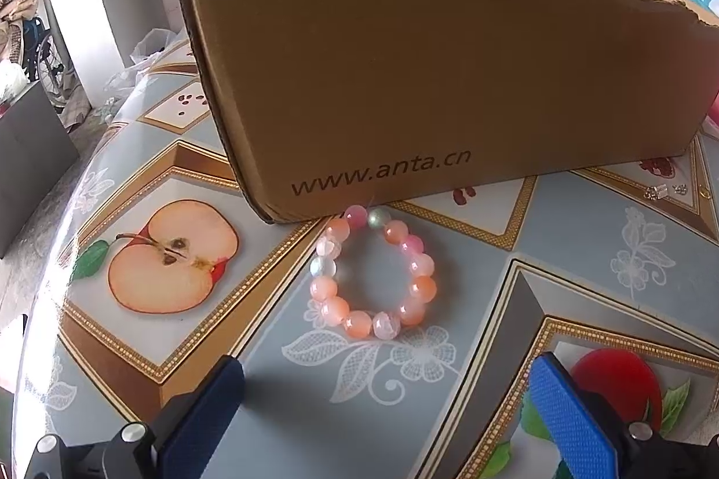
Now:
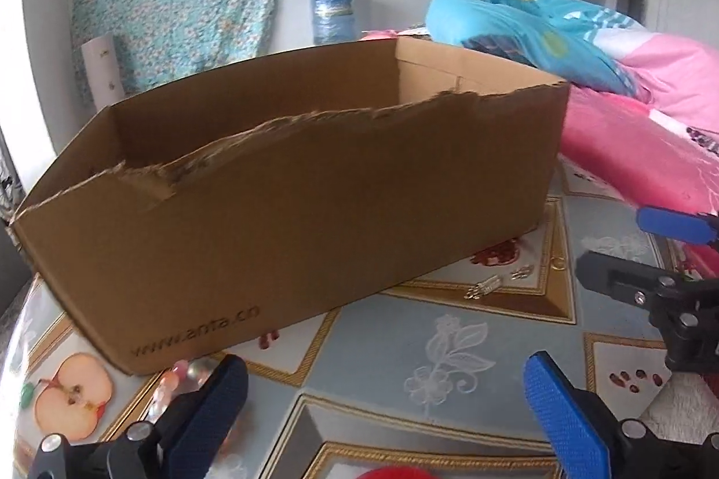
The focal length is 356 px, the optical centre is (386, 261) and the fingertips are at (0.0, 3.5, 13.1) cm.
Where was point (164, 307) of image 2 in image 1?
[375, 120]
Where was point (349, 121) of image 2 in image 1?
out of view
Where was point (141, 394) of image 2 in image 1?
[288, 246]
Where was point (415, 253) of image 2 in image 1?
[614, 138]
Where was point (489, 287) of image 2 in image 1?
[661, 194]
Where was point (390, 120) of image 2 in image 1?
[648, 6]
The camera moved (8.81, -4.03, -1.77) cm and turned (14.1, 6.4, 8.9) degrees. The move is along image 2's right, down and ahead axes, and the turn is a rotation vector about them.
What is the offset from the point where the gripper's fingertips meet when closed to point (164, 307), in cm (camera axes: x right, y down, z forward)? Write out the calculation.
Same point in image 1: (375, 120)
Lens distortion: too large to triangulate
Estimated depth: about 15.1 cm
Right of the camera: about -11.0 cm
Down from the camera: about 2.3 cm
Offset = (right, down, depth) - fingertips = (-11.0, 2.3, 15.1) - (0.0, 3.5, 13.1) = (-11.0, -1.2, 2.0) cm
Between the fingers? no
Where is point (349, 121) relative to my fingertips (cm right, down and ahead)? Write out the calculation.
Same point in image 1: out of view, so can't triangulate
Estimated depth: about 14.0 cm
Right of the camera: about -1.6 cm
Down from the camera: about -5.9 cm
Offset = (right, down, depth) - fingertips = (-1.6, -5.9, 14.0) - (0.0, 3.5, 13.1) = (-1.6, -9.4, 0.9) cm
Between the fingers? no
